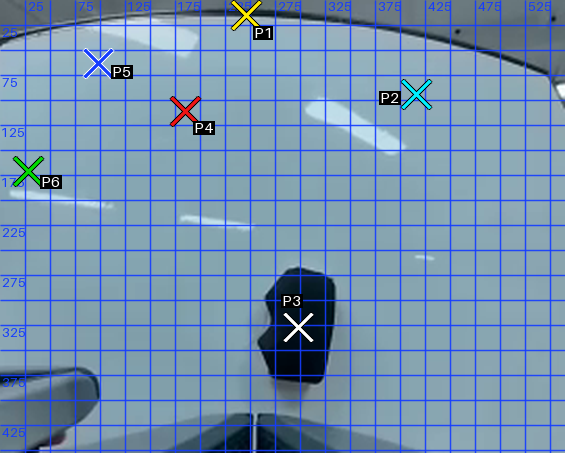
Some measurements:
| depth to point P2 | 516 mm |
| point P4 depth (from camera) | 427 mm |
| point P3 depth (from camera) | 307 mm |
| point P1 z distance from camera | 528 mm |
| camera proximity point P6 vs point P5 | point P6 |
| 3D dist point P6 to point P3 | 416 mm |
